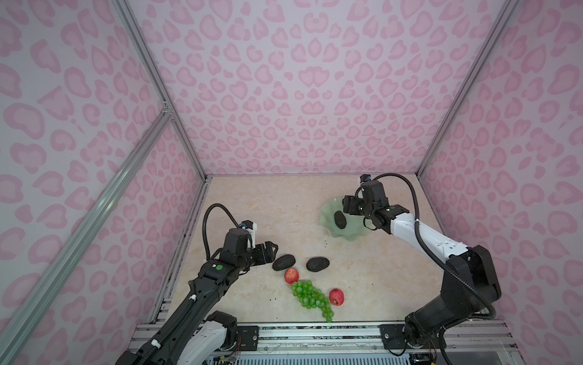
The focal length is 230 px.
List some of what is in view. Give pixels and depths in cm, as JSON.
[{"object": "green grape bunch", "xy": [310, 297], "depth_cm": 79.4}]
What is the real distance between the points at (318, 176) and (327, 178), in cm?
5.0
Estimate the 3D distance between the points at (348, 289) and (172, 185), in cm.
85.7
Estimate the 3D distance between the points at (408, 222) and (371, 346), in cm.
44.9
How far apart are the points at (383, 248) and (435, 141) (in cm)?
58.1
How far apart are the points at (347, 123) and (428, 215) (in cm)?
57.4
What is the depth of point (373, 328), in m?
0.781
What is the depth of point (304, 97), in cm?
95.4
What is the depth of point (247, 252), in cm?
69.5
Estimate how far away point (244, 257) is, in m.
0.671
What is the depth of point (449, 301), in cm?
48.1
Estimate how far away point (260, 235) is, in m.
1.003
